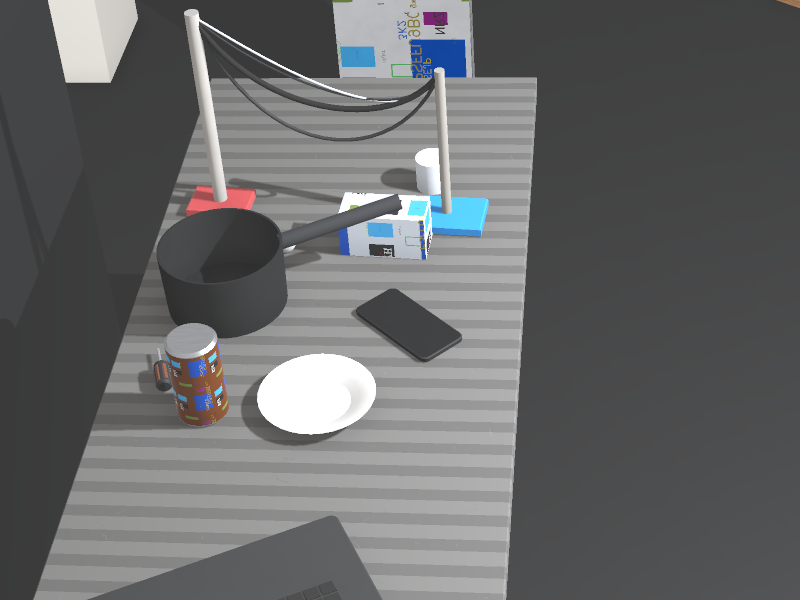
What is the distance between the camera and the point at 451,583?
1895mm

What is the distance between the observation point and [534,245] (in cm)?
370.0

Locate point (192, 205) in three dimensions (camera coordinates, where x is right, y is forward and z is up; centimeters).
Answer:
(-30.5, 247.3, 13.9)

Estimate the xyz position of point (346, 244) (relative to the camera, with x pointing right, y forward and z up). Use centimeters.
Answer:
(-7.5, 236.7, 7.8)

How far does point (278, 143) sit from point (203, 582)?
0.91m

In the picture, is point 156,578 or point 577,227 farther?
point 577,227

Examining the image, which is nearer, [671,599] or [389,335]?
[389,335]

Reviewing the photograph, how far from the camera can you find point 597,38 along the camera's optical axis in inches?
171.96

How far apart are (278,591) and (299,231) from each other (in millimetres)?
566

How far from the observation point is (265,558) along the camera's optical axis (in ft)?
6.32

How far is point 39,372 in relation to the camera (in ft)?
8.88

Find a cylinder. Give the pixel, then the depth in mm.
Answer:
(428, 171), 2455 mm

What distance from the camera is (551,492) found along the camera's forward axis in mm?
3114

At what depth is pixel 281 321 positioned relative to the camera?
2275mm

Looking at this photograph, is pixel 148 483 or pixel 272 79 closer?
pixel 148 483

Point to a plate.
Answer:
(316, 393)

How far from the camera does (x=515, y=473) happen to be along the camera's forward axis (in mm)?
3158

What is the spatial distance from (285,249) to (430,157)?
26.4 centimetres

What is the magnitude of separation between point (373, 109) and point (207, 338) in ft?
1.49
